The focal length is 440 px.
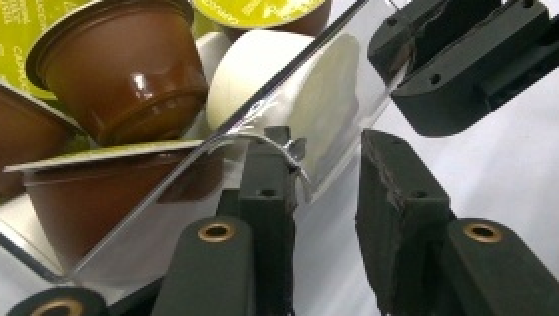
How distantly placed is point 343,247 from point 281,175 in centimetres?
10.8

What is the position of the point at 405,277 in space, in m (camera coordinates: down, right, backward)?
(0.022, 0.023, -0.077)

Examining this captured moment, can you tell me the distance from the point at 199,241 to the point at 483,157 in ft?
0.635

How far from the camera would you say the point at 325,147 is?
4.86 inches

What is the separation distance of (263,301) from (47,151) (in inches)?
3.36

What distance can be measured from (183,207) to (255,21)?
0.229 feet

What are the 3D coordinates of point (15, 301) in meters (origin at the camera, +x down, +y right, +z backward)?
(0.055, -0.100, -0.167)

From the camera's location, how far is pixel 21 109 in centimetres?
12.2

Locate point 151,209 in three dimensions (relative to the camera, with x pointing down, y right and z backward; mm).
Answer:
(10, -25, -86)

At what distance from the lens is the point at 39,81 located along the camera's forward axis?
0.133 meters

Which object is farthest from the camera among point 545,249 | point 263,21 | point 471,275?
point 545,249

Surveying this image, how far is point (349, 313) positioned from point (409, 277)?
0.326 feet

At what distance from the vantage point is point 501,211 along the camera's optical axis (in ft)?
0.659

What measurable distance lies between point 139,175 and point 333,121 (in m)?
0.054

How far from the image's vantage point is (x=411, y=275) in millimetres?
77

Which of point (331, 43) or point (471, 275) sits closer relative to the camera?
point (471, 275)

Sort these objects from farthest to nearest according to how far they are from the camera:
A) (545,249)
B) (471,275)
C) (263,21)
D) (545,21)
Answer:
(545,249) → (263,21) → (545,21) → (471,275)

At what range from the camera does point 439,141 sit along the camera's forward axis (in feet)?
0.747

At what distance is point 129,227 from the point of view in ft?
0.276

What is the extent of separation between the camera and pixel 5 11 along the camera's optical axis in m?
0.138

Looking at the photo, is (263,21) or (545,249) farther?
(545,249)

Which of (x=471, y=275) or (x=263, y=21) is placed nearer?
(x=471, y=275)

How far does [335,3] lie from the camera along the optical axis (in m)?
0.145
